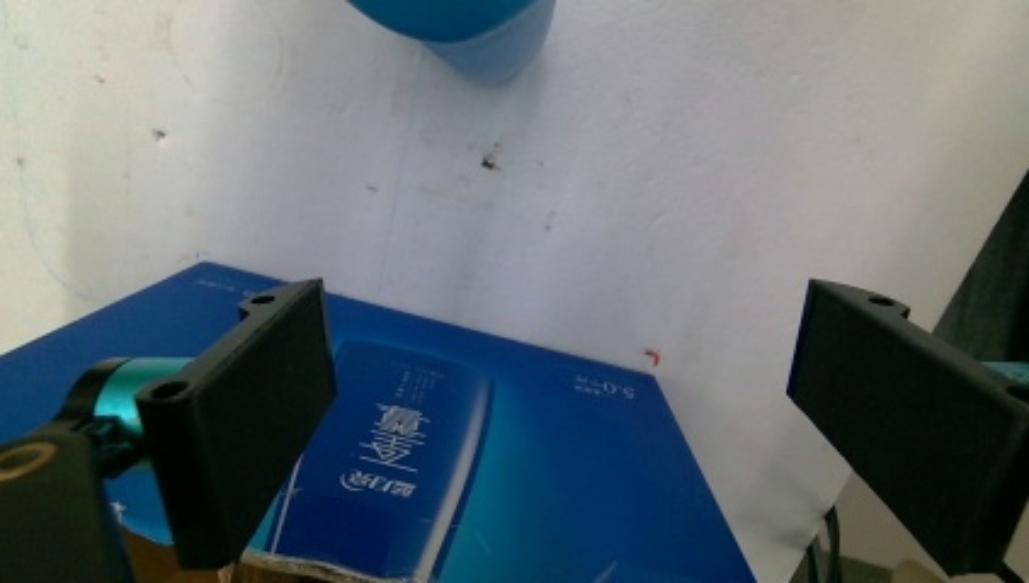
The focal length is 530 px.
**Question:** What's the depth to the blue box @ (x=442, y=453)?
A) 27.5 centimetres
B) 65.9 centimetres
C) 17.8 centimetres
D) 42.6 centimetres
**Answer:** C

